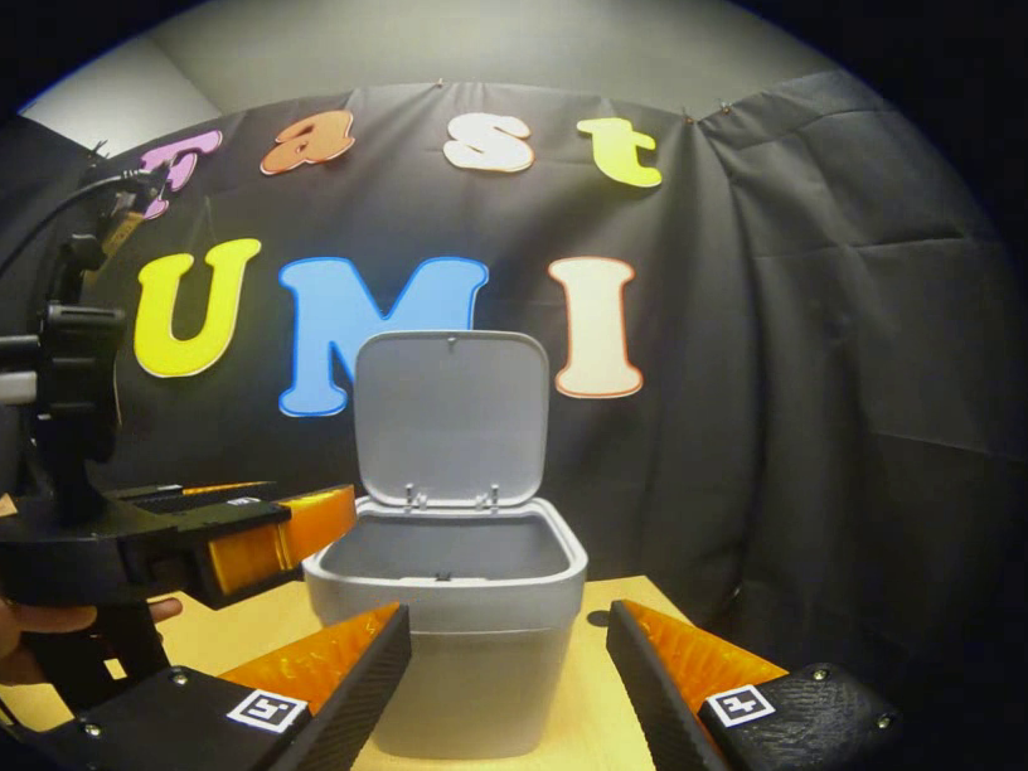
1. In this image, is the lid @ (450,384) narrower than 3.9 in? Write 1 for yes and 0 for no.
0
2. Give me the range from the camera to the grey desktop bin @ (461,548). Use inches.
17.0 in
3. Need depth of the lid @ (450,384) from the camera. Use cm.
39.1 cm
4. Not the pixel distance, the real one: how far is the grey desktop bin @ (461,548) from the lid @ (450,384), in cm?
20.4 cm
